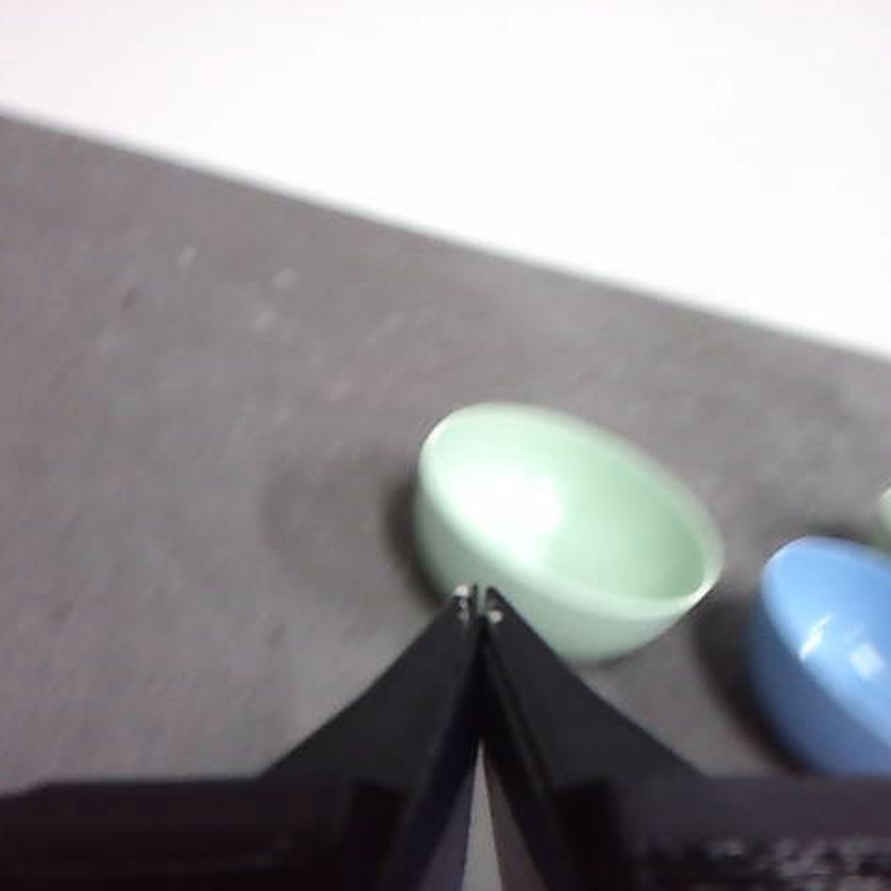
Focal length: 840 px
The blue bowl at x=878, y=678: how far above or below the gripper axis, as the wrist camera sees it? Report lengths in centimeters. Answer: Down: 18.4 cm.
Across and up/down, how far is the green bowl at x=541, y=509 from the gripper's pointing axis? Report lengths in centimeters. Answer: Right: 3.2 cm; down: 10.7 cm.
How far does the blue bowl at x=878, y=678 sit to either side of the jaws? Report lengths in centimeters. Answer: Right: 20.0 cm.
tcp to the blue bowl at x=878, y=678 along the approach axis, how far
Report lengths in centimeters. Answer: 24.0 cm.
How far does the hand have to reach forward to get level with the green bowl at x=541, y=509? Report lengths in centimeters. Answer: 27.4 cm.
